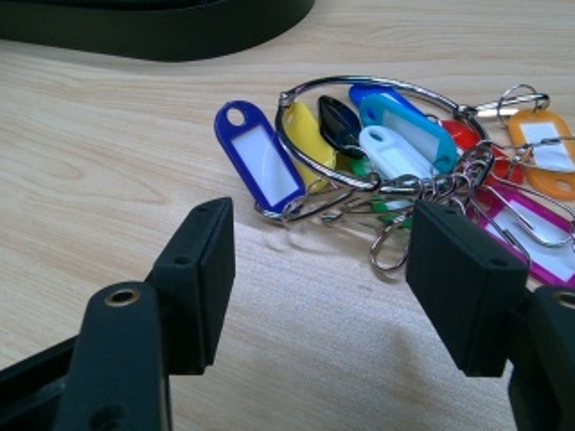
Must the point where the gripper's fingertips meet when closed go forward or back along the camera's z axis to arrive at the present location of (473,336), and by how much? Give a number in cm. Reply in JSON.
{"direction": "back", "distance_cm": 3.9}

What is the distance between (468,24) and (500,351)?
21.3 cm

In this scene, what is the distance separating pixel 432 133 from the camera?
145 mm

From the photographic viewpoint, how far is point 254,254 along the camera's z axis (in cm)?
14.2

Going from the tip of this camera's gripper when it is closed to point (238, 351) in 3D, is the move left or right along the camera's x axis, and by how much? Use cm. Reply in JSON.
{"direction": "left", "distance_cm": 2.5}

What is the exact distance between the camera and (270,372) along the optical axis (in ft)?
0.377

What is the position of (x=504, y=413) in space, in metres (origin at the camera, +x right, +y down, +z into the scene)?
(0.057, 0.052, 0.101)

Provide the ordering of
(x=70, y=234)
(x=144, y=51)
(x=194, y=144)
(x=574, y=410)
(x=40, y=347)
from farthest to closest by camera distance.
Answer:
1. (x=144, y=51)
2. (x=194, y=144)
3. (x=70, y=234)
4. (x=40, y=347)
5. (x=574, y=410)

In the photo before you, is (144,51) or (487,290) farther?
(144,51)

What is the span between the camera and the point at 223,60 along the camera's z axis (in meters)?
0.230

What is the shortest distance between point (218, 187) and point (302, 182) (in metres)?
0.038

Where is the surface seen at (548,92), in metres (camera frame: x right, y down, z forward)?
(0.121, -0.057, 0.178)

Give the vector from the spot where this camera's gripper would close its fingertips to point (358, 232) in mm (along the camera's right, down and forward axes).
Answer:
(16, 0, 30)

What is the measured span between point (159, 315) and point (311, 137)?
104 millimetres

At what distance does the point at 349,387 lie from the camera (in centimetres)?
11.0

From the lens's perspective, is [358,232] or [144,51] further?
[144,51]

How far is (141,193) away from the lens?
168 mm

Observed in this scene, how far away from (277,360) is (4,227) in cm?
13.3

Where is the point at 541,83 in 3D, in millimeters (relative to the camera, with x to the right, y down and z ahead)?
(121, -63, 183)

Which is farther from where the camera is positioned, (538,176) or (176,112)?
(176,112)

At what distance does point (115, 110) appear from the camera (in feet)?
0.692

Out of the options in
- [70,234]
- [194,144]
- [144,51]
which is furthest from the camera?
[144,51]

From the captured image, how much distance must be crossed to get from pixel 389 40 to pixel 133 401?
0.746 ft

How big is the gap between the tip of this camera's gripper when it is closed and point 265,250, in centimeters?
3.5

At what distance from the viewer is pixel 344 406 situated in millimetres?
107

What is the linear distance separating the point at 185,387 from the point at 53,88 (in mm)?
206

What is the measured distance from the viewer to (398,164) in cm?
14.3
